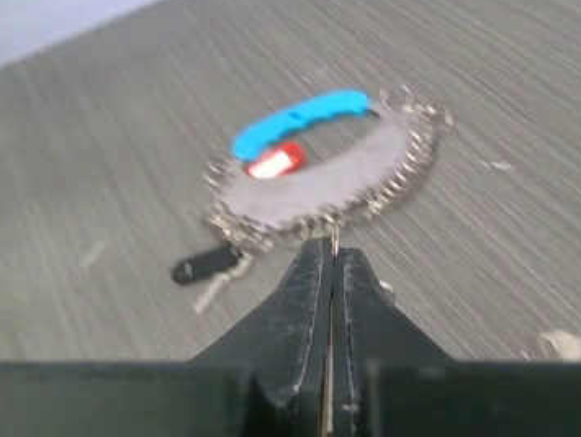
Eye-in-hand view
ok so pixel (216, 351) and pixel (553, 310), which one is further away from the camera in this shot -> pixel (553, 310)
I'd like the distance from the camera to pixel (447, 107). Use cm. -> 49.0 centimeters
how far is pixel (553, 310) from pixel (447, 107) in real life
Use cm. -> 19.4 centimeters
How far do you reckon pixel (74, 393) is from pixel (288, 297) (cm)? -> 7.6 centimeters
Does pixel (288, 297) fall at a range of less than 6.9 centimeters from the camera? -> no
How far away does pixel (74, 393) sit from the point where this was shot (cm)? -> 3.5 centimeters
